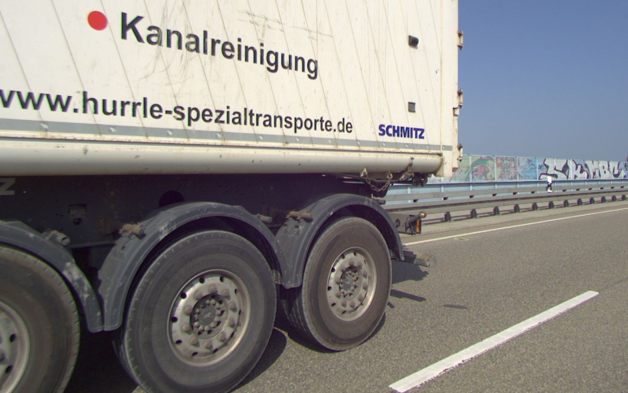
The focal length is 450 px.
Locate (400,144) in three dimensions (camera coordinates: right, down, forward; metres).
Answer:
(0.77, -0.45, 3.96)

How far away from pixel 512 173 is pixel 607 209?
4.53 metres

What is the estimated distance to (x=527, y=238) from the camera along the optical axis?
31.1 ft

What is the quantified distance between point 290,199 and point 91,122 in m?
1.83

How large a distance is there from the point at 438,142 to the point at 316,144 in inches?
56.1

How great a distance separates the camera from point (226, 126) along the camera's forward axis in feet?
10.2

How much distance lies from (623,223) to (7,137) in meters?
14.0

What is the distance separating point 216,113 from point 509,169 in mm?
19323

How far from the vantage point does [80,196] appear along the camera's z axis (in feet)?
9.83

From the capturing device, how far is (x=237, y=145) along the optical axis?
3425 mm

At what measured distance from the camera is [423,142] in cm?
420

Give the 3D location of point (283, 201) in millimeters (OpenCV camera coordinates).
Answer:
(-257, 35, 3805)

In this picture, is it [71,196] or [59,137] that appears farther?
[71,196]

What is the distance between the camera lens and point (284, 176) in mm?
3660

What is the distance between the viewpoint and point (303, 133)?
3209mm

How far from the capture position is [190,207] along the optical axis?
4763mm

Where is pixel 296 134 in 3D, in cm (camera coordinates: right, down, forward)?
(-12, -43, 315)

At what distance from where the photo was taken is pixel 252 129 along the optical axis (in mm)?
2921

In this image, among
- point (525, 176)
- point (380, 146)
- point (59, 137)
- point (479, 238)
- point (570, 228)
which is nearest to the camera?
point (59, 137)

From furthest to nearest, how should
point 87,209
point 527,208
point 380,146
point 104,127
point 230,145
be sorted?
point 527,208 → point 380,146 → point 230,145 → point 87,209 → point 104,127

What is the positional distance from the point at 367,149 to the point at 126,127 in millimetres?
2287

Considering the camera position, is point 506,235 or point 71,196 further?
point 506,235

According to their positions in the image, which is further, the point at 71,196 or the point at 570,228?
the point at 570,228
